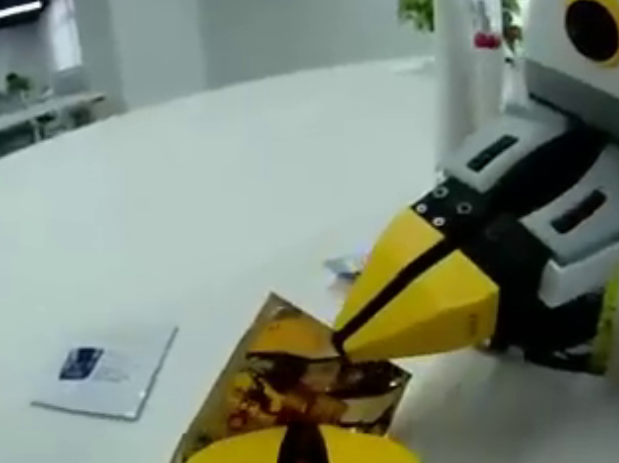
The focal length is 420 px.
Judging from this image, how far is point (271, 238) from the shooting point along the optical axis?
285mm

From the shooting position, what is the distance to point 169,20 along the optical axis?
2.458 m

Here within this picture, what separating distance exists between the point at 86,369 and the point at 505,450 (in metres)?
0.188

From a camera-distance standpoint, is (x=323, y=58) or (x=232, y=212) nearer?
(x=232, y=212)

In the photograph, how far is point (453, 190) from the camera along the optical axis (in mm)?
146

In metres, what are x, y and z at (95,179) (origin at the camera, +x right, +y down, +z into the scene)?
(-0.260, -0.065, 0.462)

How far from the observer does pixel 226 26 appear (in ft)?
10.927

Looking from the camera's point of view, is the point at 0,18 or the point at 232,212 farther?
the point at 0,18

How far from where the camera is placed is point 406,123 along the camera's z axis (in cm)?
55.0

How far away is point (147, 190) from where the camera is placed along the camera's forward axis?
40.1 centimetres

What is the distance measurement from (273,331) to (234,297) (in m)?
0.106

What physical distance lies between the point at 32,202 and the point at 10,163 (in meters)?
0.369

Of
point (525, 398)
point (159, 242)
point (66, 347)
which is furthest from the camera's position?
point (159, 242)

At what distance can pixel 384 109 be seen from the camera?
644mm

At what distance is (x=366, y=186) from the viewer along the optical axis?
355 millimetres

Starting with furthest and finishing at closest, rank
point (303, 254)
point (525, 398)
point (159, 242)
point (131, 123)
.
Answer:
point (131, 123) > point (159, 242) > point (303, 254) > point (525, 398)

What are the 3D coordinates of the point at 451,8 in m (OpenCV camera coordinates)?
(0.094, -0.146, 0.236)

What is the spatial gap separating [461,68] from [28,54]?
19.986 ft

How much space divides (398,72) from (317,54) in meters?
2.006

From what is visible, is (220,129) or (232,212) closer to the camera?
(232,212)

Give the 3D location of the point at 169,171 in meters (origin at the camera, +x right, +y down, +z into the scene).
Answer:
(-0.158, -0.068, 0.451)

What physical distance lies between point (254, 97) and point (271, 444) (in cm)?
87.3

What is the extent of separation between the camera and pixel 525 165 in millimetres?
144
